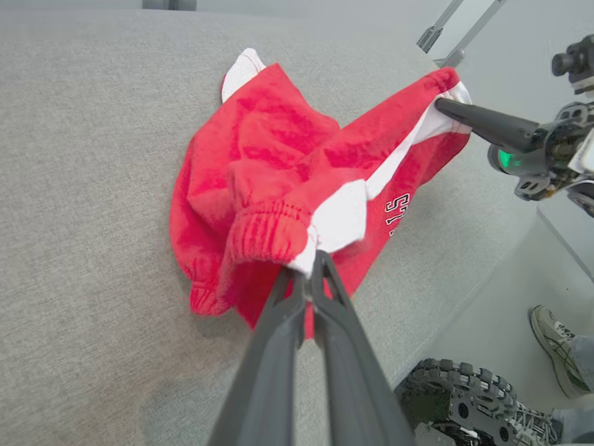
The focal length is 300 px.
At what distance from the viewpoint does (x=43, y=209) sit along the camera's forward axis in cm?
20.9

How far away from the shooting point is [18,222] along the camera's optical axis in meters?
0.20

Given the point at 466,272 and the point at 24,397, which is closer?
the point at 24,397

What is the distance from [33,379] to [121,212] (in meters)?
0.11

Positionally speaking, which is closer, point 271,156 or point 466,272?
point 271,156

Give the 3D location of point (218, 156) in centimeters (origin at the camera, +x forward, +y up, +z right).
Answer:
(24.4, 5.2, -6.1)

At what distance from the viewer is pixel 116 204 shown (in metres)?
0.23

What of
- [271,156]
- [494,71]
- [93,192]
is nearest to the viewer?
[93,192]

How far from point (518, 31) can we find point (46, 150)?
1363 millimetres

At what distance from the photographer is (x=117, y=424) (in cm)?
17.5

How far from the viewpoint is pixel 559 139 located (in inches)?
8.73

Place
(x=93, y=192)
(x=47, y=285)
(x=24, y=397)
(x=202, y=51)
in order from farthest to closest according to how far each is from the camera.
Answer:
(x=202, y=51) → (x=93, y=192) → (x=47, y=285) → (x=24, y=397)

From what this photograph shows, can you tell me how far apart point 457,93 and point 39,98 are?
33.8 cm

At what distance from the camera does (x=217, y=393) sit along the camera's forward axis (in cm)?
20.1

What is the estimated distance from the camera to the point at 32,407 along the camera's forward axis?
163 millimetres

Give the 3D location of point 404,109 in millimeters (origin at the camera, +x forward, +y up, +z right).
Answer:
(238, 90, 85)

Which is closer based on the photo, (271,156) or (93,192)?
(93,192)

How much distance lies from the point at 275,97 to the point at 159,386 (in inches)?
9.91

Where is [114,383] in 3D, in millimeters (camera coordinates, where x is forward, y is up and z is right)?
(181, -97, -110)

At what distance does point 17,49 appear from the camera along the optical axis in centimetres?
26.8

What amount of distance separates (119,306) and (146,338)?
0.089 feet

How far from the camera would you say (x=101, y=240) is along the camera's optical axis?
0.21 meters

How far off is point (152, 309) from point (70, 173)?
0.384 ft
